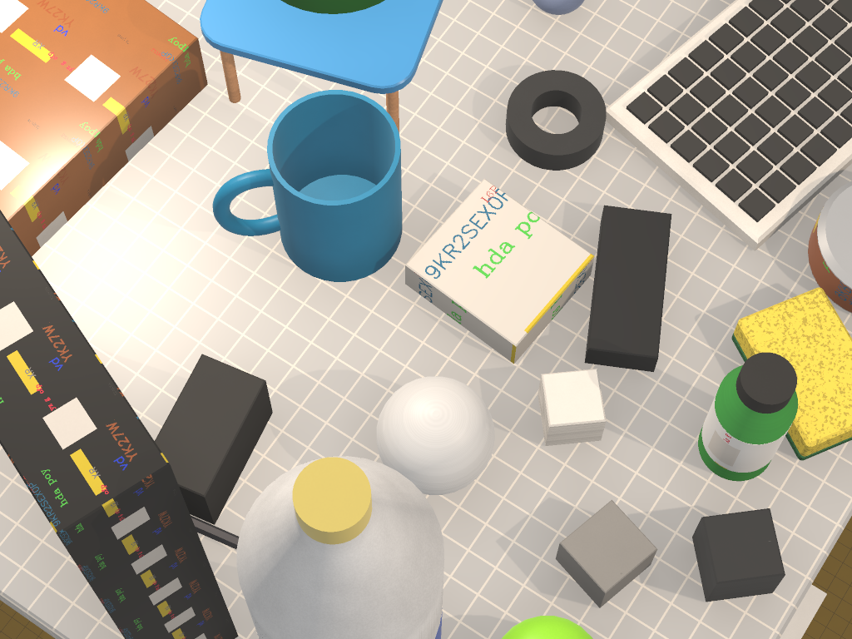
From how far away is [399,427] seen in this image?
919 mm

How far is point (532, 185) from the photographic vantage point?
105.0cm

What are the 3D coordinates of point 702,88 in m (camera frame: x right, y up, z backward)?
(0.175, 0.146, -1.060)

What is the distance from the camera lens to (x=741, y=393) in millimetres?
889

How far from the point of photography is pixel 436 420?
2.996 feet

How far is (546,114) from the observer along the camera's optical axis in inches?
42.20

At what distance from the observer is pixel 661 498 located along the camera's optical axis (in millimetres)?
965

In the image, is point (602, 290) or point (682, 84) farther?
point (682, 84)

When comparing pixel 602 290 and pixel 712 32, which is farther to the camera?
pixel 712 32

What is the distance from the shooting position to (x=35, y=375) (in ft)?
2.27

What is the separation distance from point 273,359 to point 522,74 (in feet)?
0.83

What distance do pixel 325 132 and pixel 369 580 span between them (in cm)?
39.7

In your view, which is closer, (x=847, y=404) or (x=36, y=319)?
(x=36, y=319)

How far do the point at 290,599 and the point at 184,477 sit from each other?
25.1 cm

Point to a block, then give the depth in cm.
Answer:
(738, 555), 91.1 cm

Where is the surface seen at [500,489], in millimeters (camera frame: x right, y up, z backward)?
(43, -98, -967)

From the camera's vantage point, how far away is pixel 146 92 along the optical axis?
102.0 cm

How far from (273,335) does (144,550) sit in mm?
289
